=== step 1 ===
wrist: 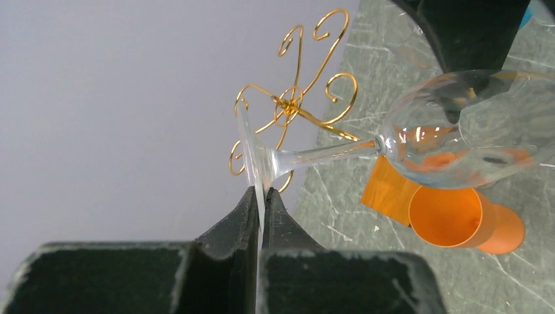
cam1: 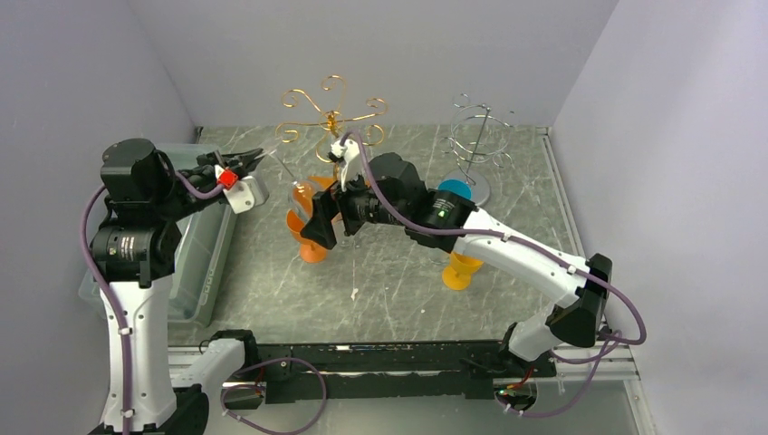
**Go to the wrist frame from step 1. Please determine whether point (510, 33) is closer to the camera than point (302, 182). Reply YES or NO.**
YES

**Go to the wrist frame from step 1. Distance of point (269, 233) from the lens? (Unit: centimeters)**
8.5 cm

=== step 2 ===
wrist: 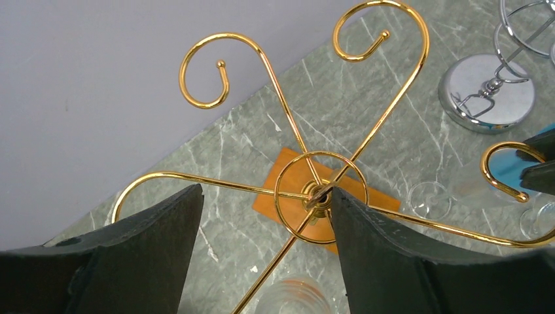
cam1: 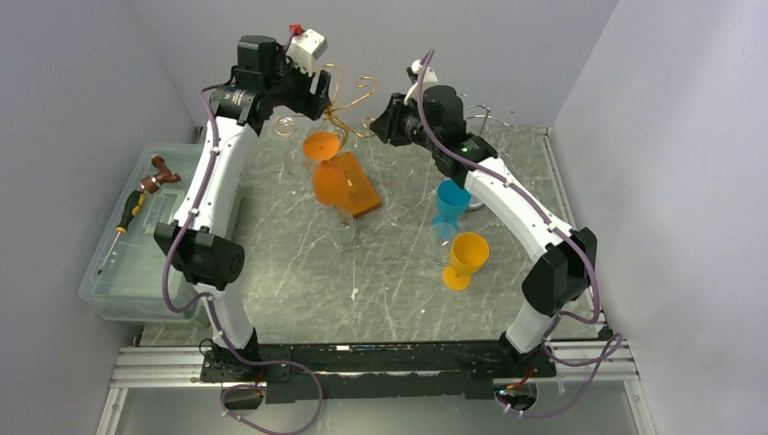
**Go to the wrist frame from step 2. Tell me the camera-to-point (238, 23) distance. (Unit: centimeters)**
41.0 cm

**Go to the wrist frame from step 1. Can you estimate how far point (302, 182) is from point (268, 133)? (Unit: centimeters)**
17.7 cm

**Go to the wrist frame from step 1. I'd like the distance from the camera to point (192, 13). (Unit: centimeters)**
59.2 cm

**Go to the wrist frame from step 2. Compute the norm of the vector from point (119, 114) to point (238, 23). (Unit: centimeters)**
21.9 cm

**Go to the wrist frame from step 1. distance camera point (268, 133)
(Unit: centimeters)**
73.6 cm

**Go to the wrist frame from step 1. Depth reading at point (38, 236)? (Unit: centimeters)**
51.9 cm

